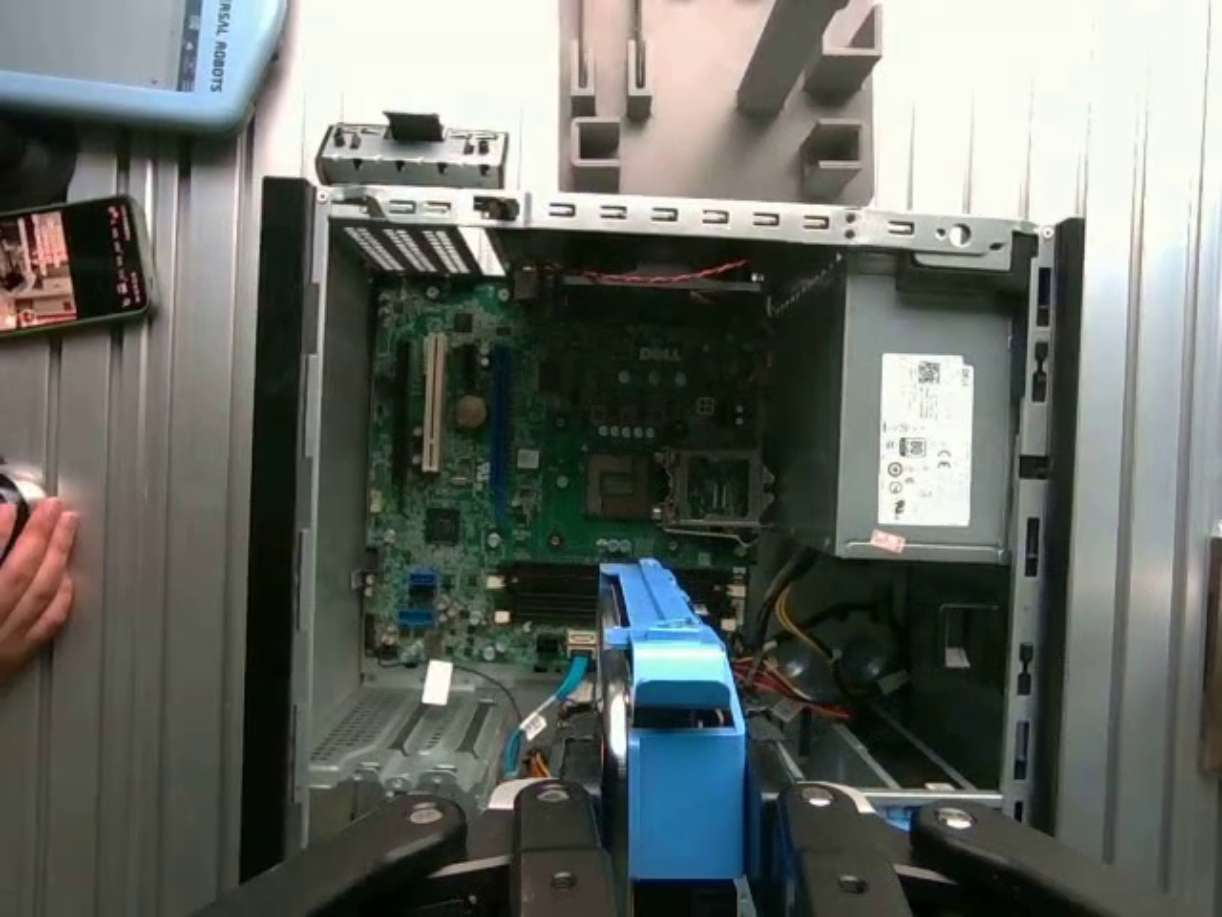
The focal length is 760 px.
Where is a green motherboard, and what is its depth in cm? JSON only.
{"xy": [558, 438], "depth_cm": 47.9}
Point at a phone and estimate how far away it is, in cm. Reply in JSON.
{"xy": [73, 258], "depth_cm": 47.8}
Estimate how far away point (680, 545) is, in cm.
48.2
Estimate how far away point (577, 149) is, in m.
0.454
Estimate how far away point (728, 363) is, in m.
0.479
